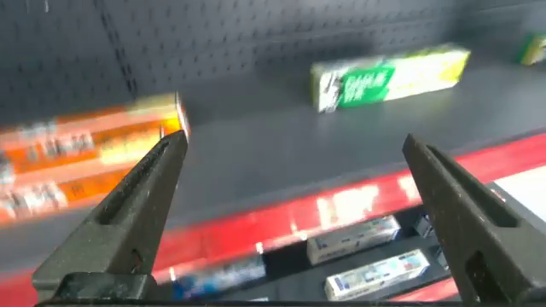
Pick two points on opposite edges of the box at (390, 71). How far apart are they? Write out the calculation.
True size ≈ 6.2 cm
Opposite edges: (388, 56), (394, 98)
Apparent size = √((394 - 388)² + (98 - 56)²) = 42 px
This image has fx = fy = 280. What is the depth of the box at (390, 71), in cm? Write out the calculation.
Distance from the camera = focal length × true size / apparent size = 280 × 6.2 / 42 = 41.3 cm
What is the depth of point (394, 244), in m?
0.692
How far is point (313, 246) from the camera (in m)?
0.641
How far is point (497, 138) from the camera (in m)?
0.341
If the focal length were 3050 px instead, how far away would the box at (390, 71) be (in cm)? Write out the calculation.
Distance from the camera = focal length × true size / apparent size = 3050 × 6.2 / 42 = 450.2 cm
